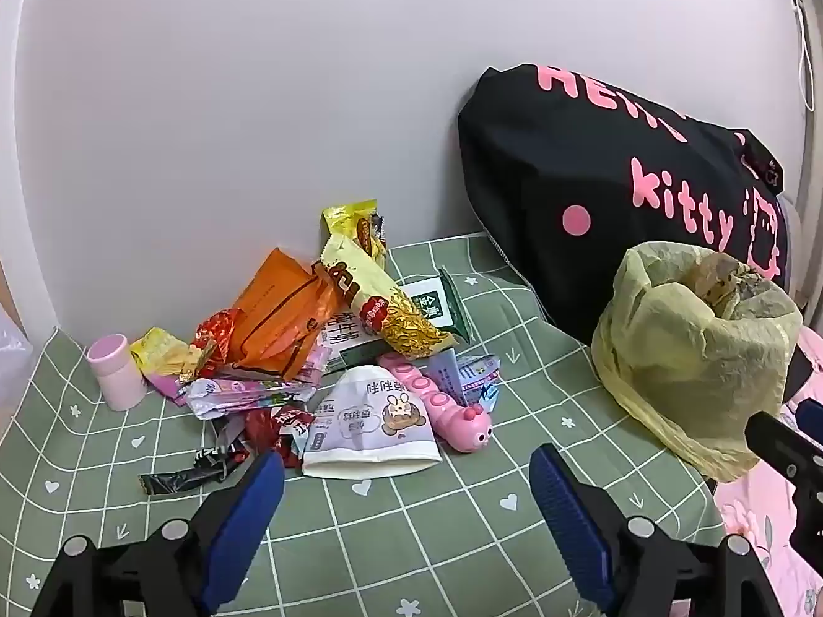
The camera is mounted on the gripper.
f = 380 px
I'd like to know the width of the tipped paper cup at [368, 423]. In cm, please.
8.6
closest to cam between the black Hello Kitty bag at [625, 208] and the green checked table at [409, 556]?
green checked table
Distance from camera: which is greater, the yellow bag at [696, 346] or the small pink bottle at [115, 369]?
small pink bottle
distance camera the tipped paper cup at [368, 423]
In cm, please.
25.9
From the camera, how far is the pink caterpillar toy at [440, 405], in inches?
10.9
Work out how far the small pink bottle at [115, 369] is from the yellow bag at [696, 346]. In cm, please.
45.9
